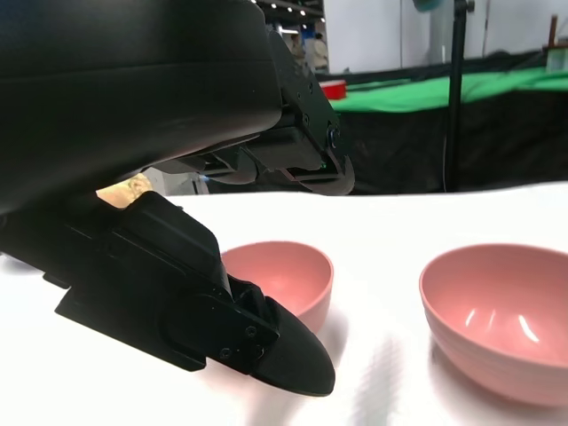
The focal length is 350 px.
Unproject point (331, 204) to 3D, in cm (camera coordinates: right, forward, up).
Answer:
(6.5, 54.0, 1.3)

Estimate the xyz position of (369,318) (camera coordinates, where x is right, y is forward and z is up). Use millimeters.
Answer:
(66, 289, -87)

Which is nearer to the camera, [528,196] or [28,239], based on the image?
[28,239]

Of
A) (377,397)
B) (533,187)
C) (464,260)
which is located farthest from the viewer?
(533,187)

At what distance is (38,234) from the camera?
7.5 centimetres

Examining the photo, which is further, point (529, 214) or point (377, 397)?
point (529, 214)

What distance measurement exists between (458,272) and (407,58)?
219.0 cm

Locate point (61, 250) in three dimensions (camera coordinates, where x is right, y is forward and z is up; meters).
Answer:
(-0.051, 0.078, -0.008)

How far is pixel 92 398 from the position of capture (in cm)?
24.6

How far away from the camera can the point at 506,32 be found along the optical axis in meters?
1.554

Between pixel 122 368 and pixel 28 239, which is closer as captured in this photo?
pixel 28 239

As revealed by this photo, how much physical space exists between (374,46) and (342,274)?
214.7 centimetres

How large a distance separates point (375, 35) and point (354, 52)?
0.157m

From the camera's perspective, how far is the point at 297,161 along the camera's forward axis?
130 mm

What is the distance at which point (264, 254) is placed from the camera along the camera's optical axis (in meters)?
0.313

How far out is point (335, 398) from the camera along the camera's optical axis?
0.222 metres

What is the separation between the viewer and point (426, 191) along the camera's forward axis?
2.808 ft

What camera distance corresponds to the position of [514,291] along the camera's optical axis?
245mm

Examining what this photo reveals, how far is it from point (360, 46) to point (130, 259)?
2355 millimetres

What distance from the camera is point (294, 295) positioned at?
0.993 ft

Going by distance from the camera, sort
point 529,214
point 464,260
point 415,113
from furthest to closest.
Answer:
point 415,113 > point 529,214 > point 464,260

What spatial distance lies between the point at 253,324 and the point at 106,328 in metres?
0.037

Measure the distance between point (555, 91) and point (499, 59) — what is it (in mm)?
362
